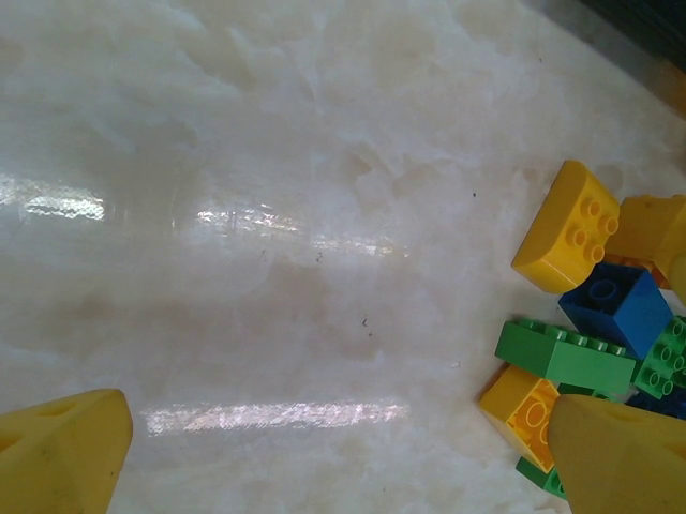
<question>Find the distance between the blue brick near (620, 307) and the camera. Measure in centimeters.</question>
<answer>20.6</answer>
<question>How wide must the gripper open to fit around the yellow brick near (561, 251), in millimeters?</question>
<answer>34</answer>
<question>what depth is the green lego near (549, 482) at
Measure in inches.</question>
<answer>8.7</answer>
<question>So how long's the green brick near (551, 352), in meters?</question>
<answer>0.070</answer>
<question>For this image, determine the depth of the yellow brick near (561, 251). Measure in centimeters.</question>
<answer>20.0</answer>
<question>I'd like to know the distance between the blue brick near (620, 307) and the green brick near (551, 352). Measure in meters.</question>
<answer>0.048</answer>
